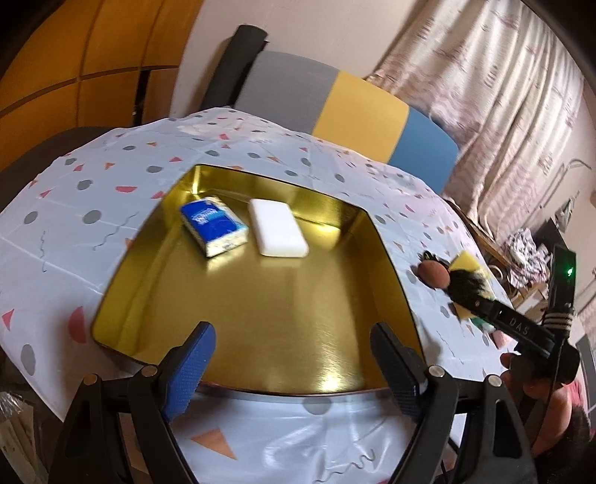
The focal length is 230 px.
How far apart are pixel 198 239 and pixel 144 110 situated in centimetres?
110.7

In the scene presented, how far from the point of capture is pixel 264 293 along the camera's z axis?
9.42 inches

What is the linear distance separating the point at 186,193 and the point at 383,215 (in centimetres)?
44.1

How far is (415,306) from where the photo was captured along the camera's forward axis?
1.044ft

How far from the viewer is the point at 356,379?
0.659ft

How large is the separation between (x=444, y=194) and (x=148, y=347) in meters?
1.608

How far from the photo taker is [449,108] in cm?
81.1

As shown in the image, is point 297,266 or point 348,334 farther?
point 297,266

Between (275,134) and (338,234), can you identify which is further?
(275,134)

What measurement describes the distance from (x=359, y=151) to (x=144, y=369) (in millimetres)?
1094

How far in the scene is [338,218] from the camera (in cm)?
36.7

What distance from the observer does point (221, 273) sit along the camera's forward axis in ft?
0.776

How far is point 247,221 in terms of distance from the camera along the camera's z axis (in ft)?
1.017

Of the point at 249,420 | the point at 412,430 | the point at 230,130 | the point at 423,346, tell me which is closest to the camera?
the point at 249,420

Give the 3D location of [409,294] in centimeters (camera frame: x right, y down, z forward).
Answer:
(18.7, 5.6, 33.3)

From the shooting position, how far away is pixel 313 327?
9.05 inches

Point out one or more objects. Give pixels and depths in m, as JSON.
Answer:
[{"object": "white rectangular block", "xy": [278, 232], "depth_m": 0.278}, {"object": "blue tissue pack", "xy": [214, 227], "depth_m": 0.240}, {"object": "gold tray", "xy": [260, 335], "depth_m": 0.204}]

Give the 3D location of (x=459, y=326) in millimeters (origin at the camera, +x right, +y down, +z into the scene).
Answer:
(320, 128, 341)
